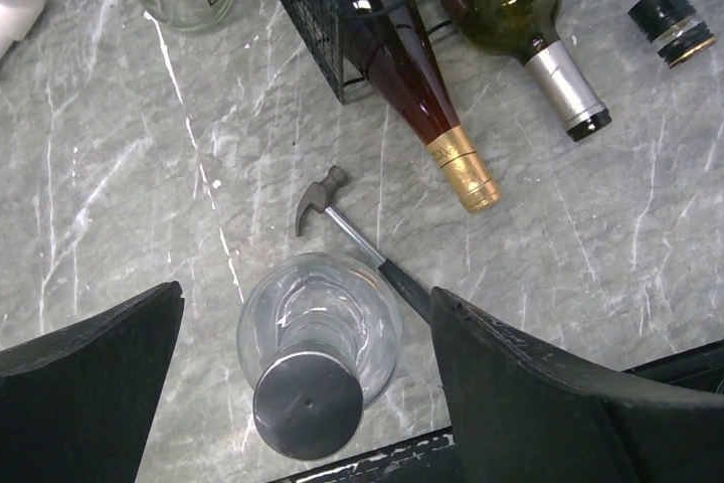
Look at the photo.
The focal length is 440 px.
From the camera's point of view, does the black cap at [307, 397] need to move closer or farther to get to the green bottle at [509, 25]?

Farther.

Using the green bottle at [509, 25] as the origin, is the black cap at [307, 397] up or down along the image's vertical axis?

Down.

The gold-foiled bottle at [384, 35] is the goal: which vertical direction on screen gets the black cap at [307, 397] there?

Up.

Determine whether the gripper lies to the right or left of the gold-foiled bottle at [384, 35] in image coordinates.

Left.

